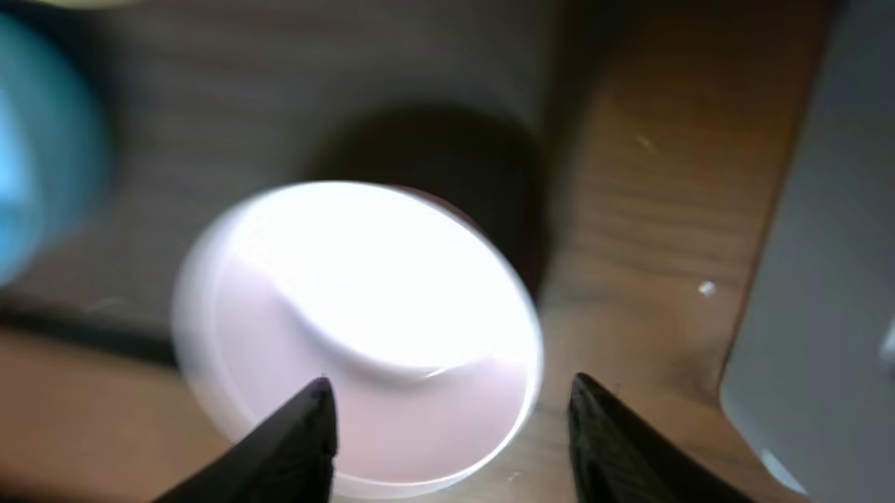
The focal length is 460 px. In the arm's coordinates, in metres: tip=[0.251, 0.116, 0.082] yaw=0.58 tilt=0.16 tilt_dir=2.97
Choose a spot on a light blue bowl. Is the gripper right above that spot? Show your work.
Light blue bowl: at (53, 146)
Spot straight below the gripper: (470, 275)
Gap right in the picture ~ -0.162 m
Gap up in the picture ~ 0.046 m
Picture right, in the arm's axes = (cos(yaw), sin(yaw)) = (cos(0.58), sin(0.58)) = (0.836, 0.548)
Picture up, in the arm's axes = (-sin(yaw), cos(yaw)) = (-0.548, 0.836)
Move = gap right * picture right + gap up * picture up = -0.162 * (0.836, 0.548) + 0.046 * (-0.548, 0.836) = (-0.161, -0.050) m
Target = tip + move = (0.251, 0.116) + (-0.161, -0.050) = (0.090, 0.066) m
Distance to move = sqrt((-0.161)**2 + (-0.050)**2) = 0.169 m
Lined up (within 0.02 m)? 0.169 >= 0.02, so no
